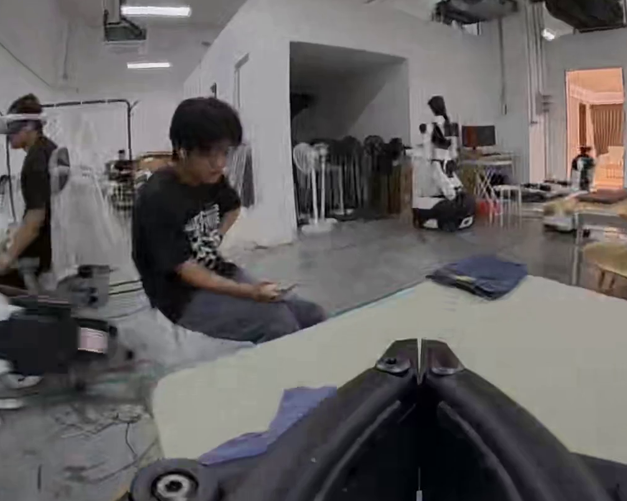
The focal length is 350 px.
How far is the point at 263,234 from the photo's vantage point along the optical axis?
403.9cm

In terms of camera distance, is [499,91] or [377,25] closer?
[377,25]

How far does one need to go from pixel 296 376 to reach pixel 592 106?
699.9cm

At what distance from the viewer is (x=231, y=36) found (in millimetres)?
4542

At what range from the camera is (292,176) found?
4397 millimetres

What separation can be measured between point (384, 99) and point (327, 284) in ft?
12.371

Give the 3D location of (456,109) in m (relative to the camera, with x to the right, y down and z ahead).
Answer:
(2.303, -2.328, 5.183)

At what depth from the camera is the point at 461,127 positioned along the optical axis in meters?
5.115

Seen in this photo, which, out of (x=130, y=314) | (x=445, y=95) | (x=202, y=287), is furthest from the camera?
(x=445, y=95)

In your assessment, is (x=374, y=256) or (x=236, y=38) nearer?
(x=374, y=256)

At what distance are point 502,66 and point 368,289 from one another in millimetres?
5330

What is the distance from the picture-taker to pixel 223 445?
526mm

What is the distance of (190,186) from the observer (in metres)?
1.273

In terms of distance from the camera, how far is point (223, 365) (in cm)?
80.0

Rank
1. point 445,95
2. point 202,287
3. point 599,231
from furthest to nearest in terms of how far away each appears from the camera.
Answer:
point 445,95 > point 599,231 > point 202,287

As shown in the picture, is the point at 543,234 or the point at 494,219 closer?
the point at 543,234

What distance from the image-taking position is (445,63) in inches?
195.43

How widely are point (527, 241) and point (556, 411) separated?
10.531 ft

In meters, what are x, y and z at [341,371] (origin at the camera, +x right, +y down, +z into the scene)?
(0.049, 0.261, 0.744)

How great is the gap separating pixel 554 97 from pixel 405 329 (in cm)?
659.3

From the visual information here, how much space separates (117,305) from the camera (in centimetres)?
258.6

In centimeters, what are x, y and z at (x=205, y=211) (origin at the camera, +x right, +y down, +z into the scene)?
(-41.8, -13.6, 134.0)

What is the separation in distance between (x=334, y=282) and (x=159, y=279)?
1.733 meters
